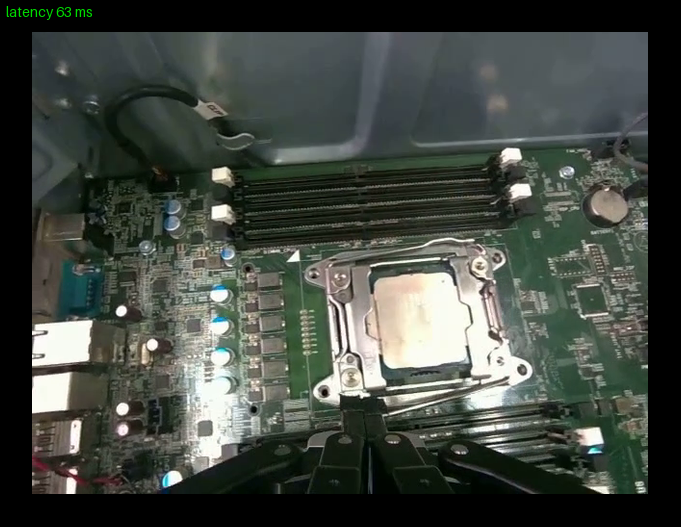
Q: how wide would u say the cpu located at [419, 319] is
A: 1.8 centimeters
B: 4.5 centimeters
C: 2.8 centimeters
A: B
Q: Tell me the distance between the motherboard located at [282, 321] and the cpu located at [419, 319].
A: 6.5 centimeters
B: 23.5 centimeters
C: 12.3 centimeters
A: A
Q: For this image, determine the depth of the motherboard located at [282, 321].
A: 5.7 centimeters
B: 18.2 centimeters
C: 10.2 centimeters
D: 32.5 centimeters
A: B
